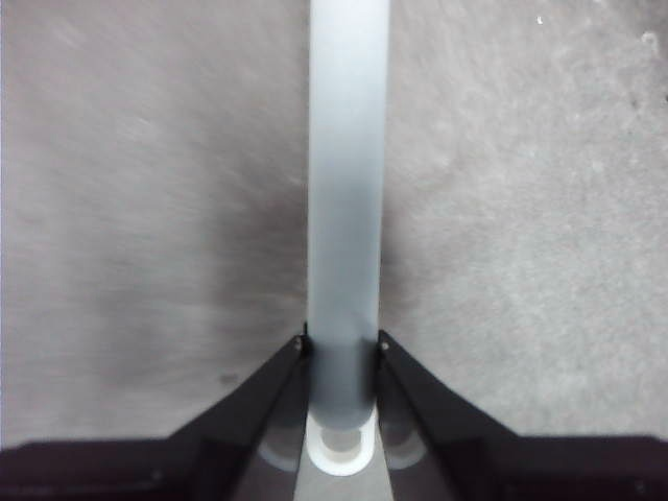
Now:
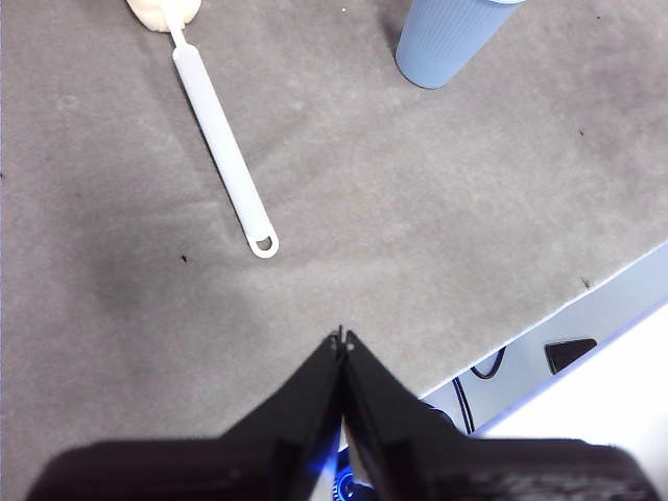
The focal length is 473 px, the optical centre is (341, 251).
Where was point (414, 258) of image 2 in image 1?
hidden
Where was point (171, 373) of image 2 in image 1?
out of view
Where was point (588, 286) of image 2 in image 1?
out of view
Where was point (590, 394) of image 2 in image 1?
out of view
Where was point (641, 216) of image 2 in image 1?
out of view
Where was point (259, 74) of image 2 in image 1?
[397, 109]
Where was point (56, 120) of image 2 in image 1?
[121, 151]
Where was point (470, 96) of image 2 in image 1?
out of view
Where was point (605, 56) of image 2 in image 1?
out of view
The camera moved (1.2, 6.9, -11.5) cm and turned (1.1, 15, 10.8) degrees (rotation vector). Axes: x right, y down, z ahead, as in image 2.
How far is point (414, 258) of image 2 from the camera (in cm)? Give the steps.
In image 1: hidden, so can't triangulate
Depth ≈ 36.1 cm
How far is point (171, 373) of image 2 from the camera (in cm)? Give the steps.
In image 1: out of view, so can't triangulate
Depth ≈ 28.4 cm
